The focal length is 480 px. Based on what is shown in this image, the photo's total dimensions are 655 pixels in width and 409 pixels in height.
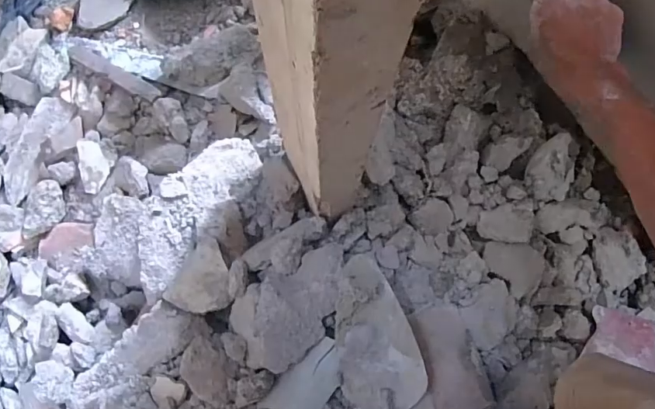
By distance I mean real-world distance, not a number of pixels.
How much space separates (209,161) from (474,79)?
35.9 cm

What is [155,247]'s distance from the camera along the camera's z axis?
530 mm

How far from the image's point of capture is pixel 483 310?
1.766 ft

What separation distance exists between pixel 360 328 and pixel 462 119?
32.4cm

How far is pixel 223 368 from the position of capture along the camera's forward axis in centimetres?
51.2

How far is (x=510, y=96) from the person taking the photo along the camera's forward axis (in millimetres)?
650

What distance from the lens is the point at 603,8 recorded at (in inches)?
14.88

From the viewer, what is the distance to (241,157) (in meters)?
0.594

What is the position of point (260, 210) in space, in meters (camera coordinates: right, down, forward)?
(-0.083, 0.006, 0.585)

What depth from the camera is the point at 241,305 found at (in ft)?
1.685

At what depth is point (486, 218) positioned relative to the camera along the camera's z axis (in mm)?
620

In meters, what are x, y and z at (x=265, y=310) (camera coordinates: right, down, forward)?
(-0.065, 0.104, 0.476)

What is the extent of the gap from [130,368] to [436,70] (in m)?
0.553

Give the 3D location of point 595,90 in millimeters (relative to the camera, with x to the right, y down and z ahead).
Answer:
(229, -108, 367)

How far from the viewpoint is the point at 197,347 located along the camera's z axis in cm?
50.5

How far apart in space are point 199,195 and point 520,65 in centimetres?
48.0

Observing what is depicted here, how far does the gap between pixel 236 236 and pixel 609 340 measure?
511 millimetres
